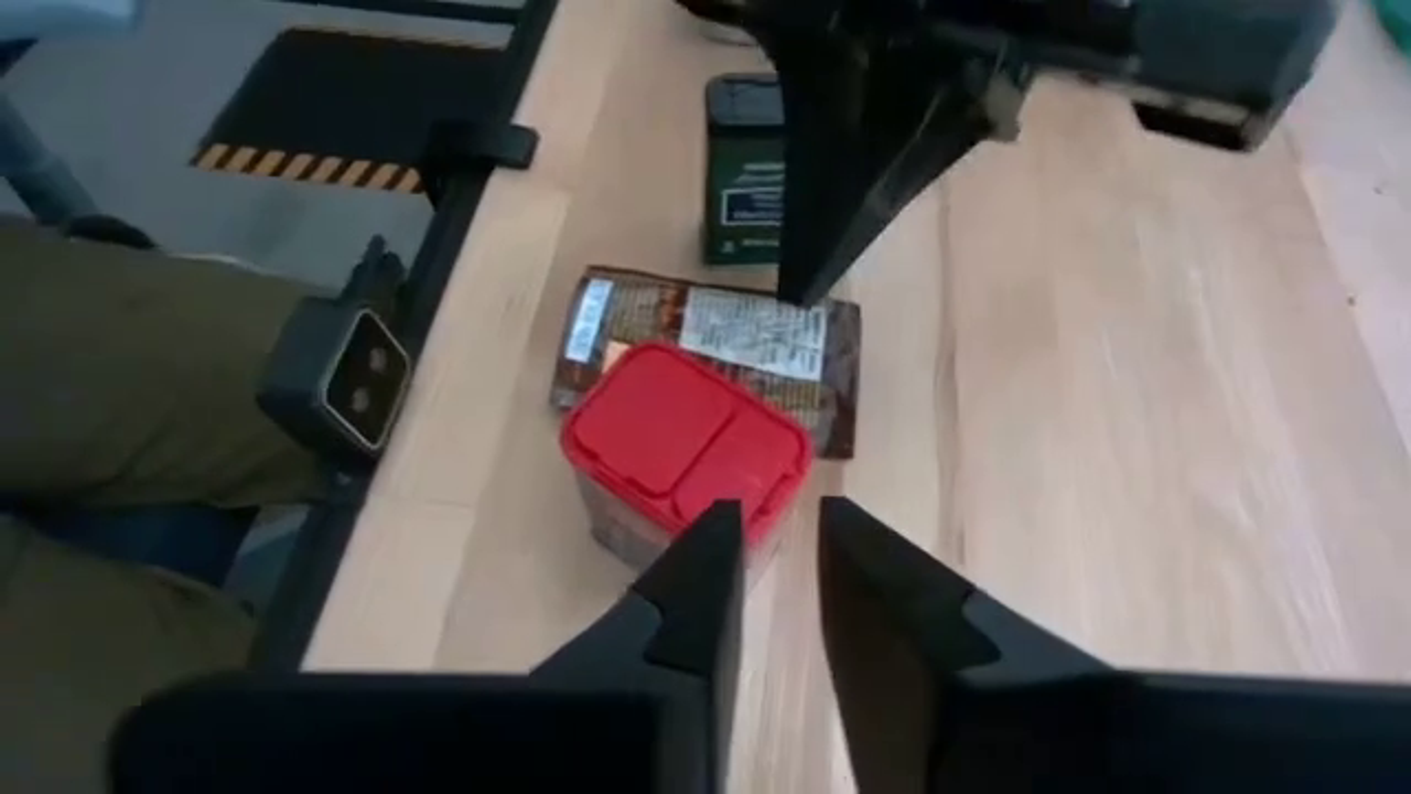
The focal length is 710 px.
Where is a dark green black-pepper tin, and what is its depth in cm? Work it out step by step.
Position in the image: (750, 199)
Edge pixels: (741, 264), (747, 74)
Size in the image = sqrt((747 - 741)^2 + (264 - 74)^2) = 190 px
Real size: about 8.2 cm
Depth = focal length * real size / size in the image = 710 * 8.2 / 190 = 30.6 cm
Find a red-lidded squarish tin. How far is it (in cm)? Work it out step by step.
Position in the image: (682, 451)
Edge pixels: (581, 401), (776, 525)
Size in the image = sqrt((776 - 581)^2 + (525 - 401)^2) = 231 px
Real size: about 6.6 cm
Depth = focal length * real size / size in the image = 710 * 6.6 / 231 = 20.3 cm
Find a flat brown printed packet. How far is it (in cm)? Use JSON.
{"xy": [711, 331], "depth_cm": 30.2}
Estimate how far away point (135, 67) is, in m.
1.602
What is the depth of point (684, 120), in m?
0.381
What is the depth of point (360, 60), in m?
1.624
